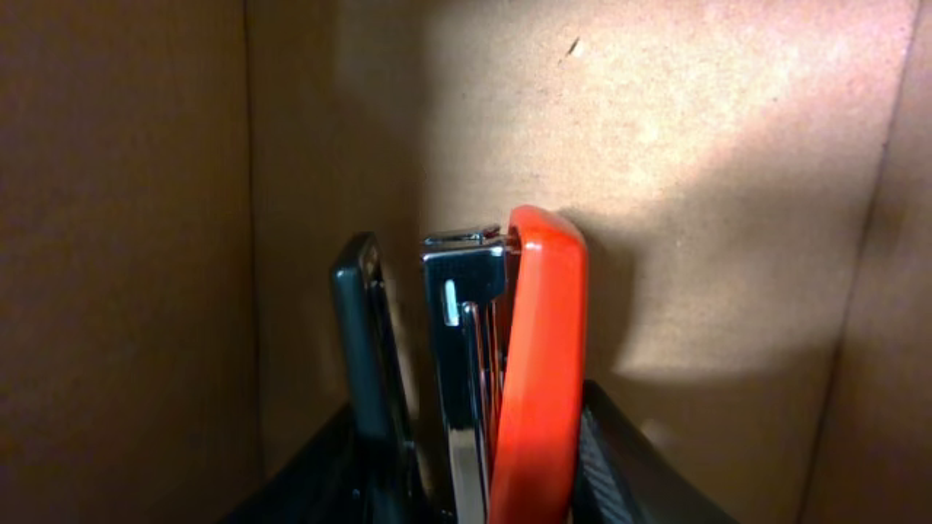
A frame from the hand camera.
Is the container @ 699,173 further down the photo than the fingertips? no
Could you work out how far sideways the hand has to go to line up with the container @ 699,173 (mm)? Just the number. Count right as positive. 49
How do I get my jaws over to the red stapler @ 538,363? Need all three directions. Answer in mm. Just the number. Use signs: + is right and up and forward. 13, 24, -10
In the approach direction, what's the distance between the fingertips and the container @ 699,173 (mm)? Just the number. 24
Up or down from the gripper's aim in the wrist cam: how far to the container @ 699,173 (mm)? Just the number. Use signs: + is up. 47
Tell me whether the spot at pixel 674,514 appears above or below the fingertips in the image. below
